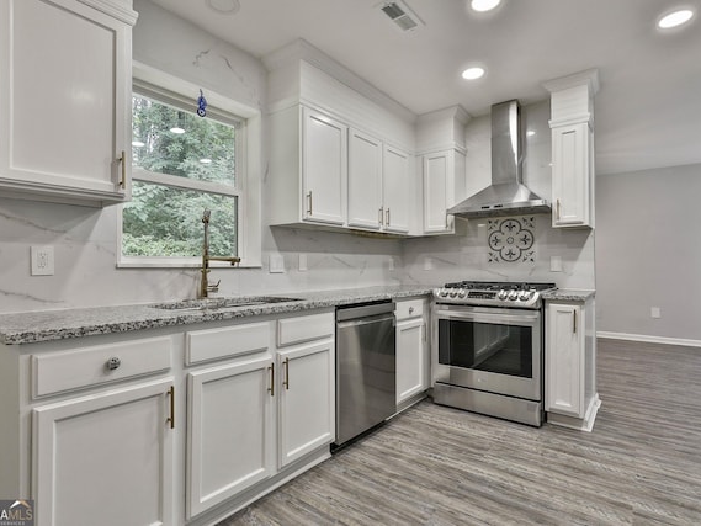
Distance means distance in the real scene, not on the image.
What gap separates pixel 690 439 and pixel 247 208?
3359mm

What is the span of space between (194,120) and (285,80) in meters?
0.67

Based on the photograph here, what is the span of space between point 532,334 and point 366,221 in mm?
1508

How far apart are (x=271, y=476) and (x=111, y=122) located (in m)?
1.80

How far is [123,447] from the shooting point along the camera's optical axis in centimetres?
142

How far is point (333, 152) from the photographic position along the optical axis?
292 cm

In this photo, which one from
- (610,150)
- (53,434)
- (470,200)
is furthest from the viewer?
(610,150)

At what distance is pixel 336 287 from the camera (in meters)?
3.38

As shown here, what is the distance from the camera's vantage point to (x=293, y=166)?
2.68 metres

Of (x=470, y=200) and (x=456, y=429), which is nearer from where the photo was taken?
(x=456, y=429)

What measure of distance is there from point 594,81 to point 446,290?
197 centimetres

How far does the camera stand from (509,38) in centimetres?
255

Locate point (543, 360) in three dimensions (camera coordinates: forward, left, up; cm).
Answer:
(286, -139, -70)

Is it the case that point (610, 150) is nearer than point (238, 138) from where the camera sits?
No

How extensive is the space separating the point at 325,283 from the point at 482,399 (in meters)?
1.52

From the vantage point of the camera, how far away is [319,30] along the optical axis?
8.07 ft

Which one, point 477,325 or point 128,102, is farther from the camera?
point 477,325

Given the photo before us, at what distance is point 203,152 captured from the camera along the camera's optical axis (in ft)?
8.48

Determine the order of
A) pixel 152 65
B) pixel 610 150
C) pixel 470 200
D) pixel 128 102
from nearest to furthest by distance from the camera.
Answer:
pixel 128 102
pixel 152 65
pixel 470 200
pixel 610 150

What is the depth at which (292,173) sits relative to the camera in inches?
106

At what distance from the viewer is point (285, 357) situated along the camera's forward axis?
204 cm

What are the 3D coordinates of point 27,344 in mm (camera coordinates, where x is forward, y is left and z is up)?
(1207, 983, -248)

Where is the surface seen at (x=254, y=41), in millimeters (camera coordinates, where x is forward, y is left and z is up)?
(2554, 619, 1427)
